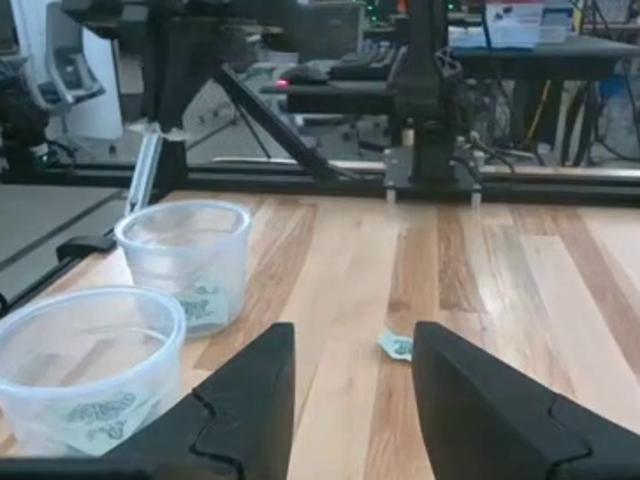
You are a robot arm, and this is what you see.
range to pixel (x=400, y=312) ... 48.6 centimeters
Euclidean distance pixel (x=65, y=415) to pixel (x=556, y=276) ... 44.5 centimeters
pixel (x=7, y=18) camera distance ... 365.2 centimeters
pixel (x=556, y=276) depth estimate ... 54.3 centimeters
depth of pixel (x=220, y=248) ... 41.7 centimeters
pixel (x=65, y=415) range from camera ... 26.0 centimeters
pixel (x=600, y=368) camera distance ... 40.7 centimeters
